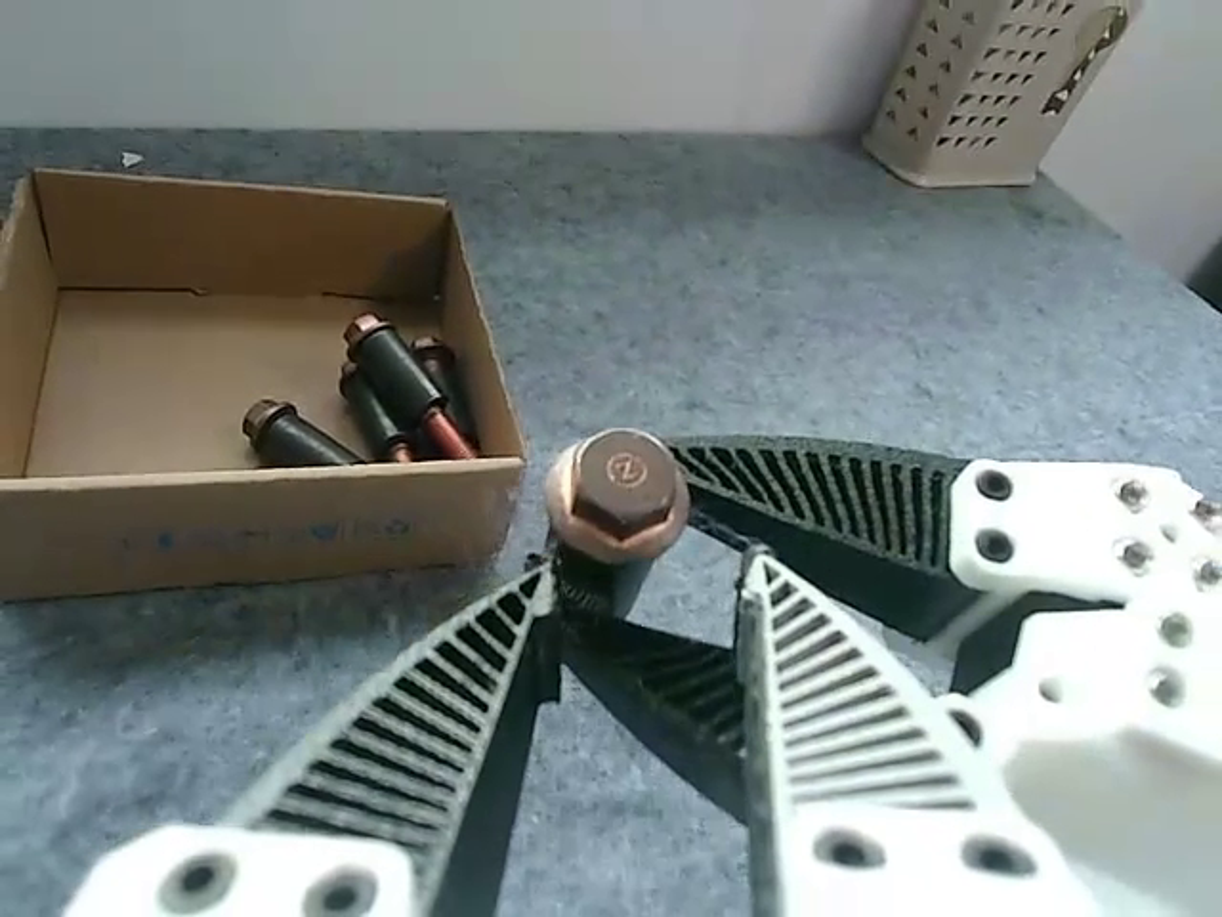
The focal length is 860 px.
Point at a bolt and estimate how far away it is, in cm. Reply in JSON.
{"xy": [625, 476], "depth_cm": 12.1}
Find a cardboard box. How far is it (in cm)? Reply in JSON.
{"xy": [167, 304], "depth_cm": 34.3}
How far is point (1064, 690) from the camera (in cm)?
10.9
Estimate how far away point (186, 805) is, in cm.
22.6
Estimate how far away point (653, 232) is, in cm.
47.2
